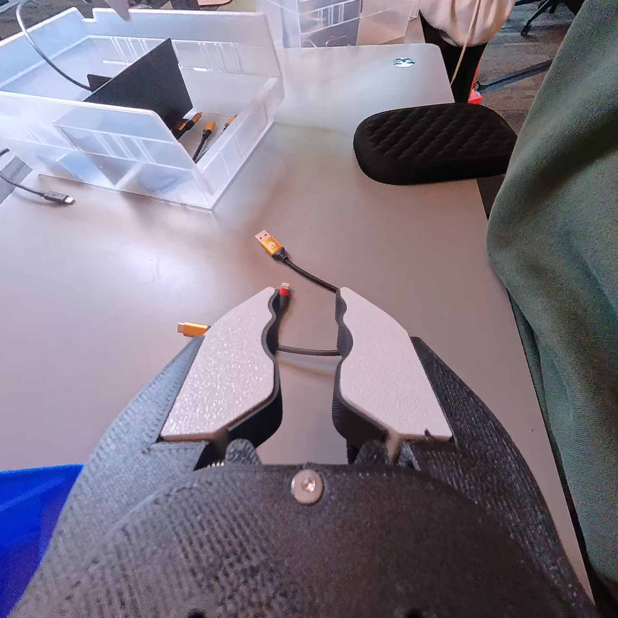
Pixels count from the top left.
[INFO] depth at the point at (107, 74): 39.4 centimeters
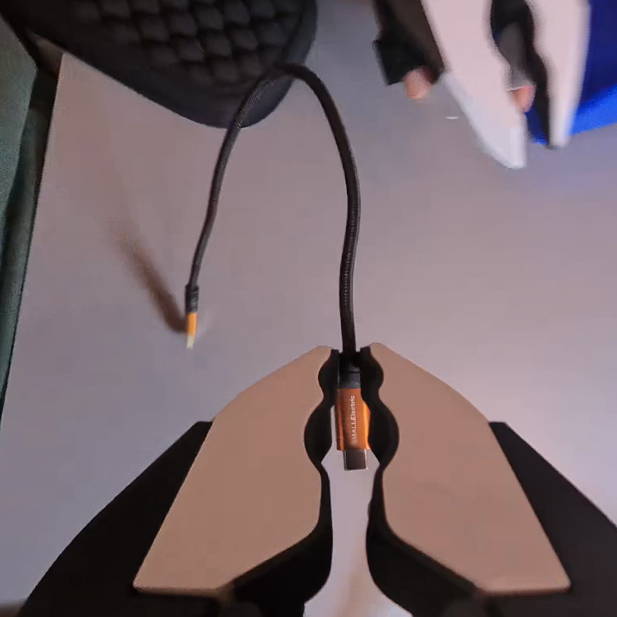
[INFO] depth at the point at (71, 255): 28.3 centimeters
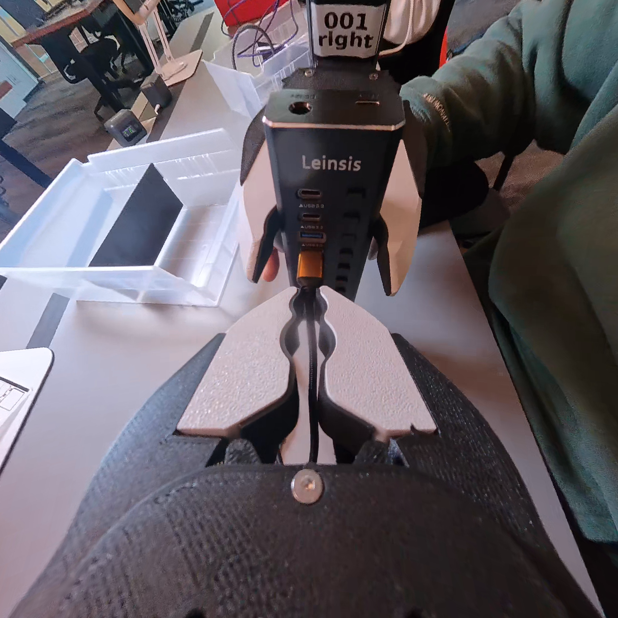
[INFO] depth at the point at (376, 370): 8.0 centimeters
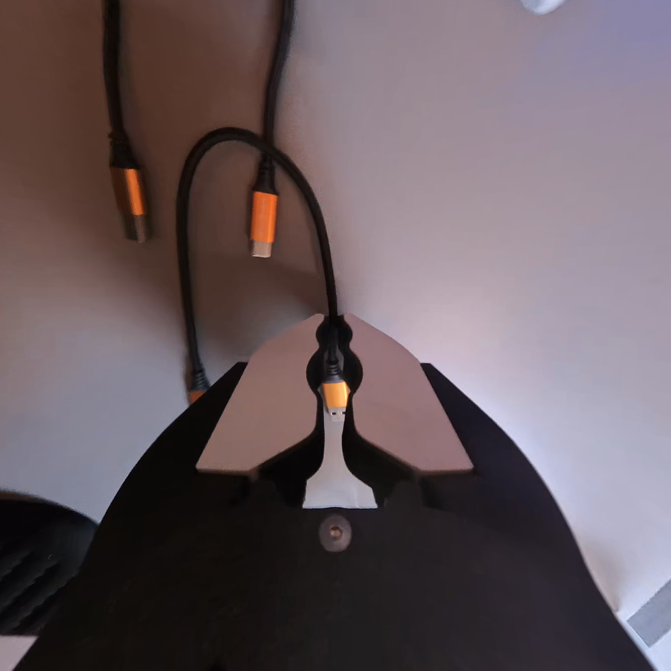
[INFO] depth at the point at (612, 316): 15.1 centimeters
